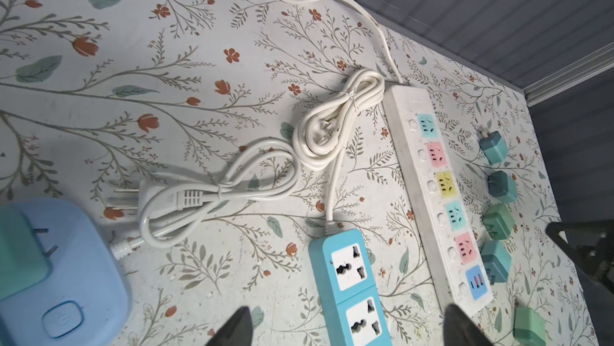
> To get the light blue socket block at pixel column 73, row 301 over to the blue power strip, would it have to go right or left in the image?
Right
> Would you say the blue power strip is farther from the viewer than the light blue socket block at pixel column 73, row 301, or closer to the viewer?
Farther
